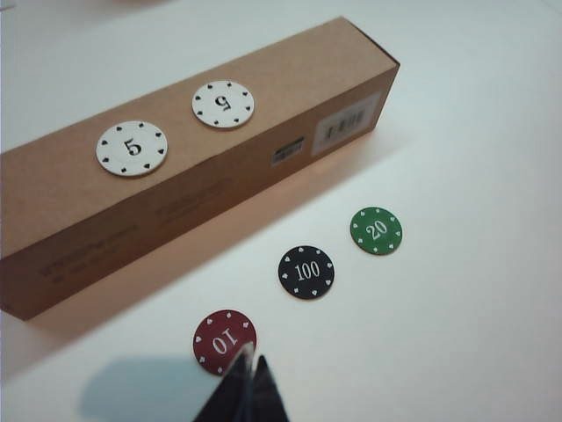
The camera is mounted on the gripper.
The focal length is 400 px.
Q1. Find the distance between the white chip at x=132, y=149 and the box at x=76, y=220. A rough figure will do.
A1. 0.05 m

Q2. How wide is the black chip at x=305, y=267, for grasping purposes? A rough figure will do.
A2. 0.04 m

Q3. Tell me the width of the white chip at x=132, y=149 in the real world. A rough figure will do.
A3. 0.04 m

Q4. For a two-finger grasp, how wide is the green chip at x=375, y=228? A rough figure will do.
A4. 0.04 m

